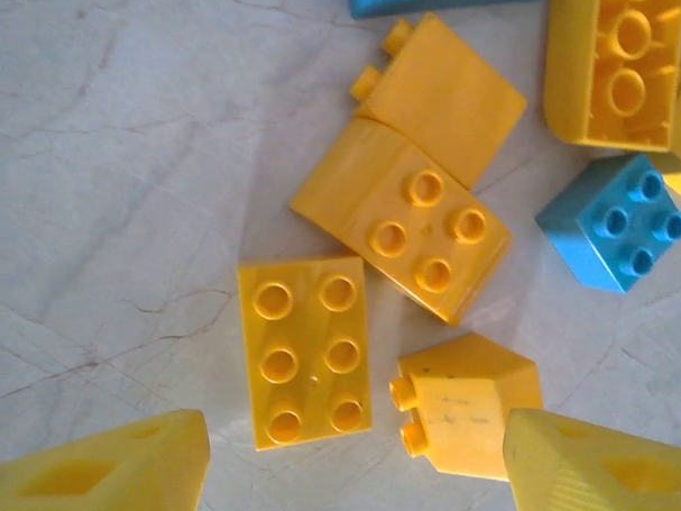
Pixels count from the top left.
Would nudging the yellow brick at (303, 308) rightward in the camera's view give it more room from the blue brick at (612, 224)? No.
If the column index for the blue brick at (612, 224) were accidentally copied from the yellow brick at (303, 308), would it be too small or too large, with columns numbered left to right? Too small.
